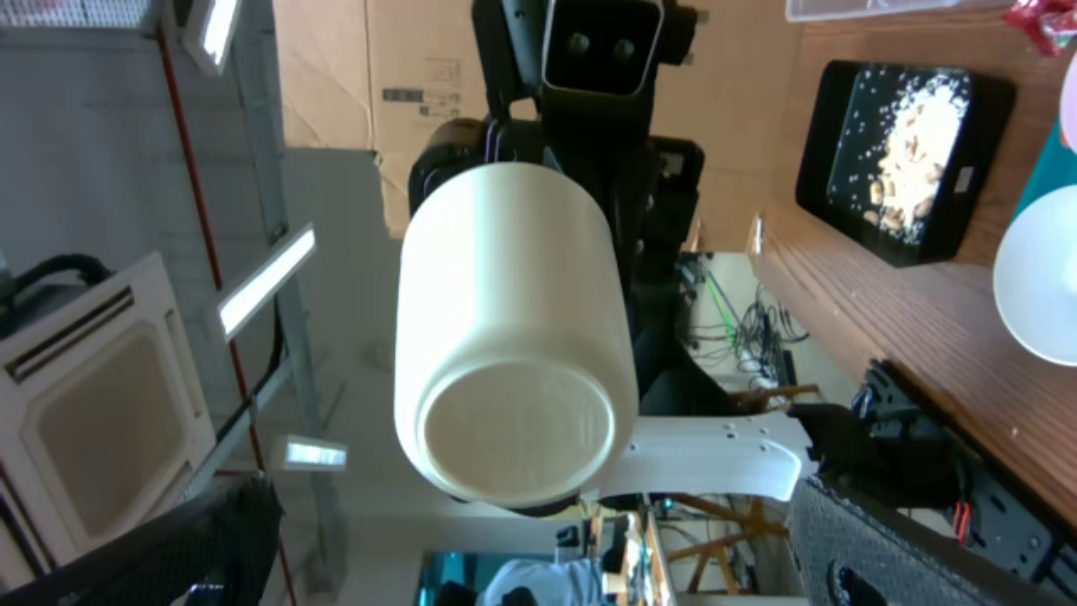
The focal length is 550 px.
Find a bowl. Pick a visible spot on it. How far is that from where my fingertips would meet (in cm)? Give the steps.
Where the fingertips would meet: pixel (532, 501), depth ≈ 9.5 cm
Bowl: pixel (1037, 251), depth ≈ 40.1 cm
Forward = object depth - fingertip depth = 40.1 - 9.5 = 30.6 cm
Right of the fingertips ≈ 37.3 cm
Down from the fingertips ≈ -7.1 cm
Straight-line distance = √(forward² + right² + down²) = √(30.6² + 37.3² + (-7.1)²) = 48.8 cm
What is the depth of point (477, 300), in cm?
12.2
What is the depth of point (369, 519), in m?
4.600
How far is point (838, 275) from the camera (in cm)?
71.8
